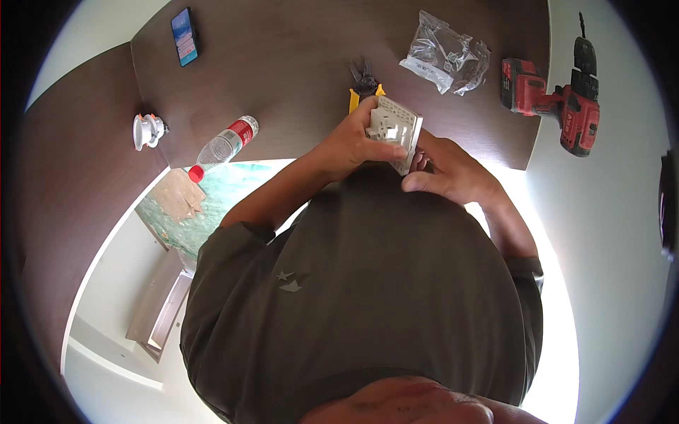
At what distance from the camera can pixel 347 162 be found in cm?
26.5

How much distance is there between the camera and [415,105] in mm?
398

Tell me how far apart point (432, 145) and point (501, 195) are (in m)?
0.120

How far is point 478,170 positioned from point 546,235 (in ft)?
1.012

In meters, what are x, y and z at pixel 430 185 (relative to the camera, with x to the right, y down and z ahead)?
(0.098, -0.023, 0.235)

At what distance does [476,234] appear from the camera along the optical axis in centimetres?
25.3

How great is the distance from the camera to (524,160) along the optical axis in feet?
1.332

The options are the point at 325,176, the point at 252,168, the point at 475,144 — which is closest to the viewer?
the point at 325,176

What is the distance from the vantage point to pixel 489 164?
0.444m

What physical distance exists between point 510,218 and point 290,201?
329 millimetres

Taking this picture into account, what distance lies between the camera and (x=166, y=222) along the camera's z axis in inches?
110.39

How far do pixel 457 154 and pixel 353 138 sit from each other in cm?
13.2

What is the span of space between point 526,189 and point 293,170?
1.817 feet

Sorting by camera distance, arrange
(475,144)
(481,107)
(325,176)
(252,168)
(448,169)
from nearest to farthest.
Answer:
(448,169) → (325,176) → (481,107) → (475,144) → (252,168)

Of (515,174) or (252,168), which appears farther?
(252,168)

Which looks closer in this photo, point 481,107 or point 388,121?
point 388,121

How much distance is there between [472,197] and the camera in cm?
23.8

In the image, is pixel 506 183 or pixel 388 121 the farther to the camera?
pixel 506 183

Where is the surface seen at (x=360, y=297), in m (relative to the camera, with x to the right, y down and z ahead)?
(0.014, 0.083, 0.183)

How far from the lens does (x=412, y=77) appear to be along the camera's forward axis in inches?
13.97

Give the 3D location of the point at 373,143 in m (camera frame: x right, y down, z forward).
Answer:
(0.033, -0.072, 0.242)

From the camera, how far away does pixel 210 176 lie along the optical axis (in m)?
1.750

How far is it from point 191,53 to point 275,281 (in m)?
0.556
